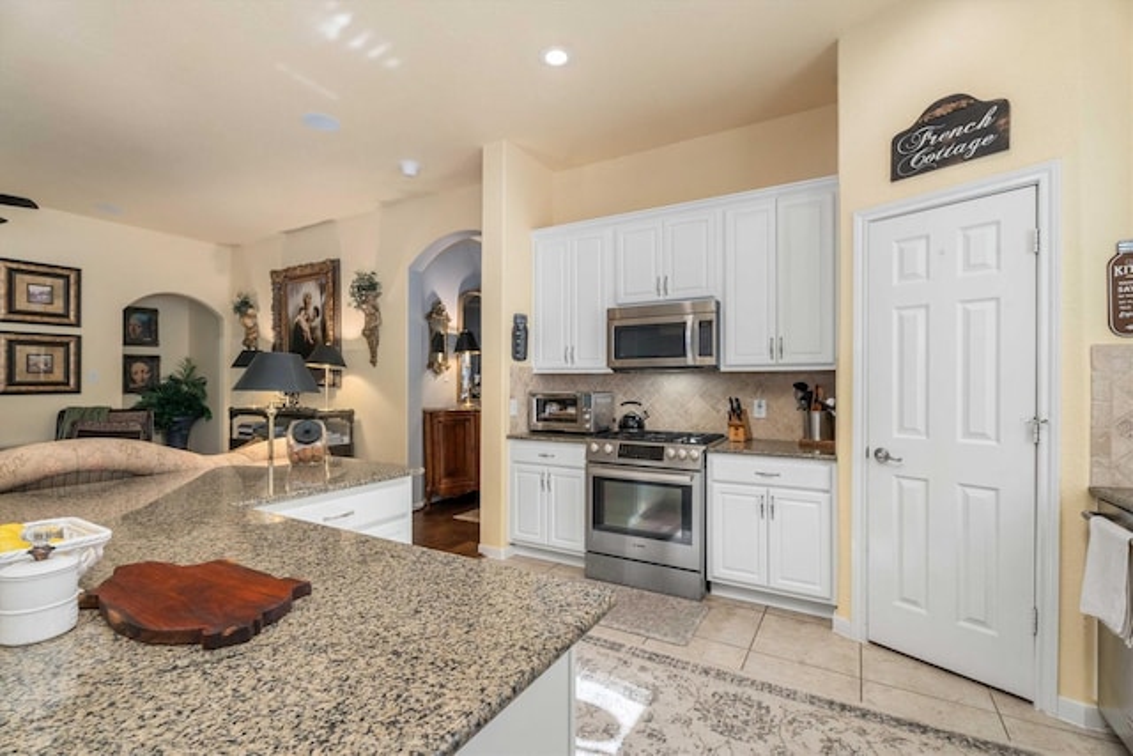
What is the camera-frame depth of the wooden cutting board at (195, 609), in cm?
93.8
